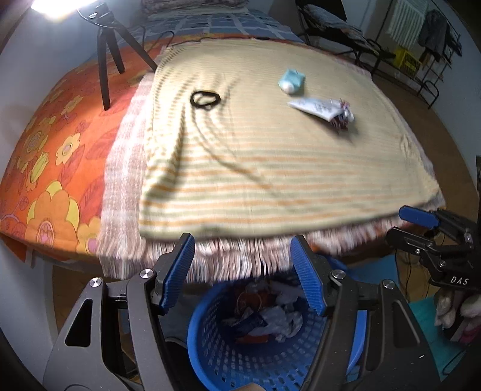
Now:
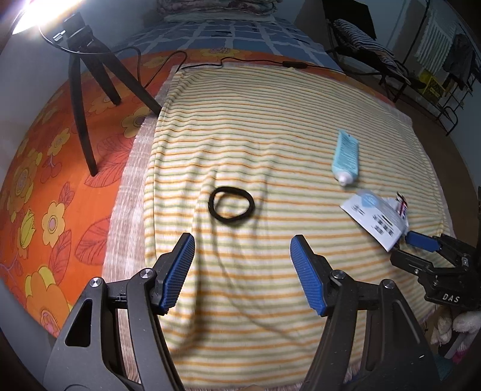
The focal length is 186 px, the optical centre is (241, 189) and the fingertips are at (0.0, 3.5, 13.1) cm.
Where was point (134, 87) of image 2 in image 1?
[140, 52]
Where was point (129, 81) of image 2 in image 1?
[137, 47]
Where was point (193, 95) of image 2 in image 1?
[180, 59]
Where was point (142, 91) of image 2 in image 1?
[145, 54]
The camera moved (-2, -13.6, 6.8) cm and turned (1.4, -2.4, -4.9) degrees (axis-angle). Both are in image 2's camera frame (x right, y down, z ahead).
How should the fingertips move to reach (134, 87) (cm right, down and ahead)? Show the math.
In image 1: (140, 52)
Lens distortion: too large to triangulate
Estimated depth ≈ 17.7 cm
Right of the camera ≈ -13.2 cm
Down from the camera ≈ -12.8 cm
From the fingertips = (right, down, depth) - fingertips = (-13.2, -12.8, 17.7) - (0.0, 3.5, 13.1) = (-13.2, -16.3, 4.6) cm
Would closing now pinch that exact spot? no
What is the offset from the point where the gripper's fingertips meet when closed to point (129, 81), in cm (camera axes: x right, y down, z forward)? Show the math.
In image 1: (137, 47)
Lens distortion: too large to triangulate
Estimated depth ≈ 16.7 cm
Right of the camera ≈ -13.7 cm
Down from the camera ≈ -13.2 cm
From the fingertips = (right, down, depth) - fingertips = (-13.7, -13.2, 16.7) - (0.0, 3.5, 13.1) = (-13.7, -16.7, 3.6) cm
Would closing now pinch that exact spot? no
